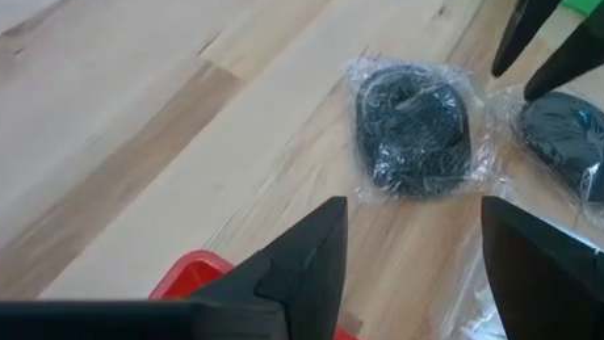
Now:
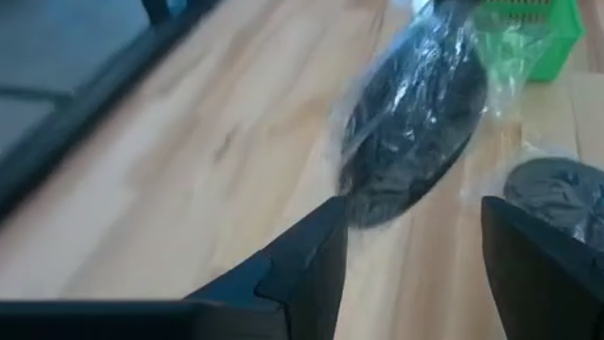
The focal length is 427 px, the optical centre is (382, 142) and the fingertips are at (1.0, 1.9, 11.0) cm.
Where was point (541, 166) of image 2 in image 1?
[567, 101]
